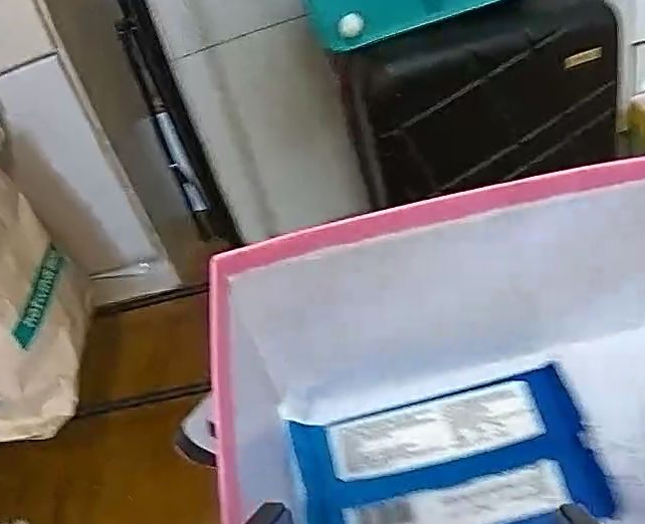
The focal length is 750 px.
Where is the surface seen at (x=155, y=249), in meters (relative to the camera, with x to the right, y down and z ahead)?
(-0.295, -0.026, 1.302)

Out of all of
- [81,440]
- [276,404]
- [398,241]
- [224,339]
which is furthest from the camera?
[81,440]

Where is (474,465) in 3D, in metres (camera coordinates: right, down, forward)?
(0.062, 0.083, 0.294)

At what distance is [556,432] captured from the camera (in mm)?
297

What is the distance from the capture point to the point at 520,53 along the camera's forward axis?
81.6cm

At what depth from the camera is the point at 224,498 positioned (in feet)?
0.691

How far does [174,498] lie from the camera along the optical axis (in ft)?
3.458

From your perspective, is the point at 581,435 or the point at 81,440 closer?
the point at 581,435

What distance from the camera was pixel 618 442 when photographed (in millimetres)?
298

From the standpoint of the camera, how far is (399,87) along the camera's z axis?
817mm

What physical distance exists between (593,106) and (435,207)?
70.2 centimetres

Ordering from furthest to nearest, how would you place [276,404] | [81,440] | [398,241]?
[81,440], [276,404], [398,241]

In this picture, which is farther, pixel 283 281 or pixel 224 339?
pixel 283 281

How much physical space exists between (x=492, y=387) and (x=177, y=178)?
1.103m

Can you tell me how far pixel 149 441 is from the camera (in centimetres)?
113.3

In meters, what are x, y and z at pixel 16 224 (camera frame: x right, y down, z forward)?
(-0.433, -0.061, 1.001)

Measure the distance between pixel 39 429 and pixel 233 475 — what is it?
87.0cm

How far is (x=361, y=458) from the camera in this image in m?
0.305

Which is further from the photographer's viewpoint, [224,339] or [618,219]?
[618,219]

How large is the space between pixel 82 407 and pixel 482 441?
96.2cm

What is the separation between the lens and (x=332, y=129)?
109.7 centimetres

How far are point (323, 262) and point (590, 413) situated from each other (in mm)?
136

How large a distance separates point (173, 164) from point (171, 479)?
566 millimetres
